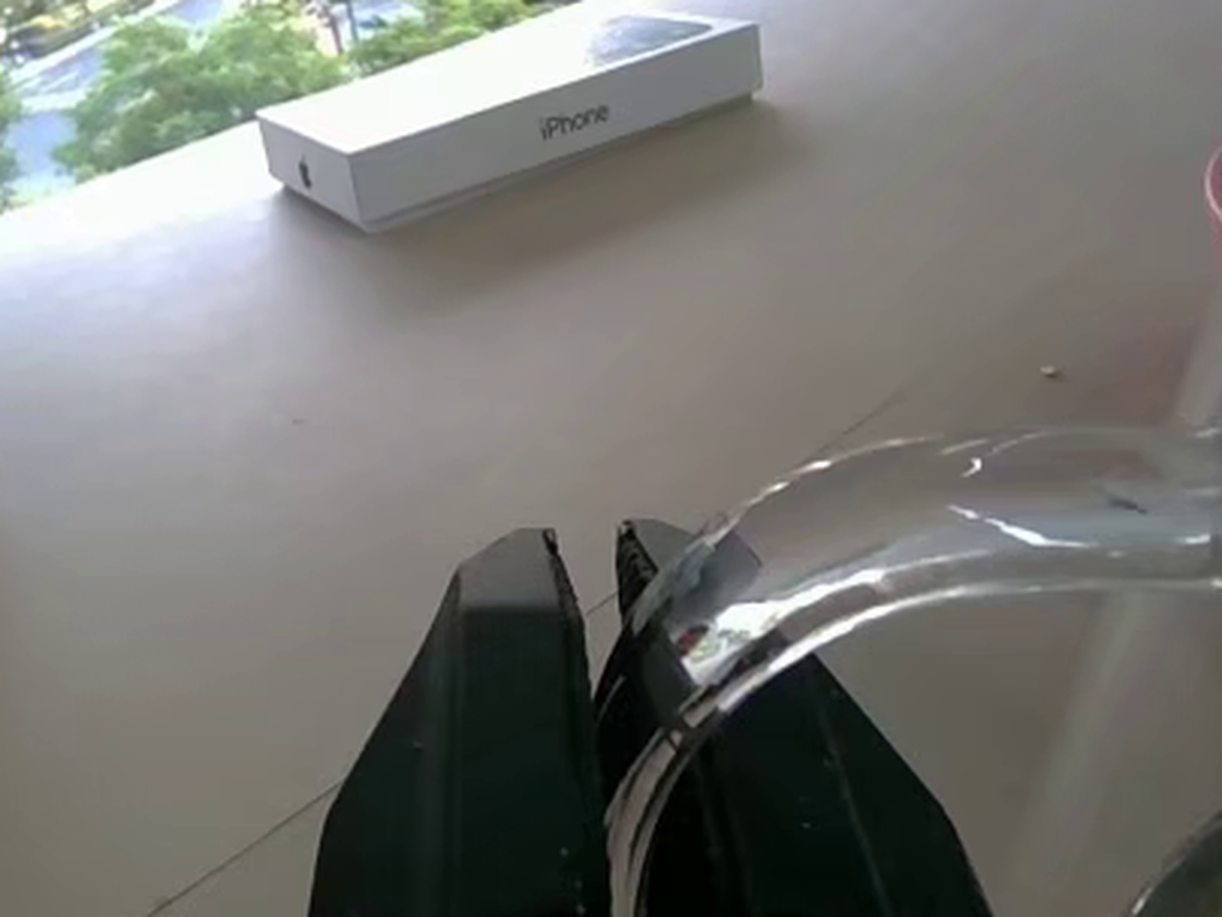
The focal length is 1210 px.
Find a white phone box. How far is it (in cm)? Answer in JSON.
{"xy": [390, 146], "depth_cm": 45.2}
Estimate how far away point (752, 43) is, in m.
0.514
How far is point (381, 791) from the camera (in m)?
0.068
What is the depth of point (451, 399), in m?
0.338
